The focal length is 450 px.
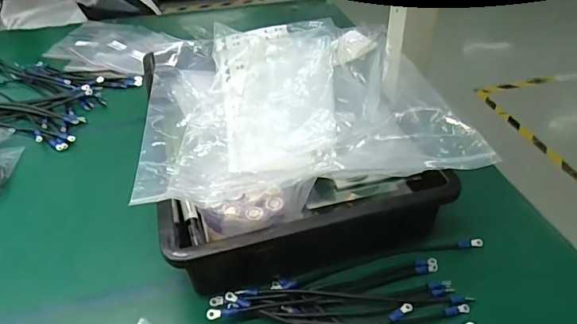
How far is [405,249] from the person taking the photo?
484mm

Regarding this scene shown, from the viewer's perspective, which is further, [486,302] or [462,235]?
[462,235]

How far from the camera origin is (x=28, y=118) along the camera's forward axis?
0.696 m

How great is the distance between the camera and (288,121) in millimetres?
502

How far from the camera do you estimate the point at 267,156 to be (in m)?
0.461

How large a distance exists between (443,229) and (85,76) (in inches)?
25.42

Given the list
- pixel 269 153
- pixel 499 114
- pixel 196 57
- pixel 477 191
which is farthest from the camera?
pixel 499 114

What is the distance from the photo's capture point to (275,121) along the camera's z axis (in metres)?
0.502

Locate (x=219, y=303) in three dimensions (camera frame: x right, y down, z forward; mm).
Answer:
(-64, 133, 423)

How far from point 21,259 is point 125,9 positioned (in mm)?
708

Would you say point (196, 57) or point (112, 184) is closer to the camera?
point (112, 184)

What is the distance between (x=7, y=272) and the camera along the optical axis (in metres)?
0.476

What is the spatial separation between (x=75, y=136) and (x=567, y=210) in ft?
5.260

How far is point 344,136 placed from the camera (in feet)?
1.601

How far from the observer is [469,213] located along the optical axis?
0.499m

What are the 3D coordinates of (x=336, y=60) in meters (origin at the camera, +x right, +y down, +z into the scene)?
(0.062, -0.131, 0.583)

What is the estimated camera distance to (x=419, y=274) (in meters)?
0.446

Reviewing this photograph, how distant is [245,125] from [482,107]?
1836 millimetres

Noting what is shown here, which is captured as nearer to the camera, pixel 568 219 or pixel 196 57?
pixel 196 57

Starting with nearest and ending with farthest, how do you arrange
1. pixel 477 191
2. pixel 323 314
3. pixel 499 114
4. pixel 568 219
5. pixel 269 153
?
pixel 323 314, pixel 269 153, pixel 477 191, pixel 568 219, pixel 499 114

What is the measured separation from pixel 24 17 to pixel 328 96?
2.784 ft

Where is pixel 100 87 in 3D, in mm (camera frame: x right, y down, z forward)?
(-313, -124, 751)

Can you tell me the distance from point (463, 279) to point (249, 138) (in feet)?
0.843
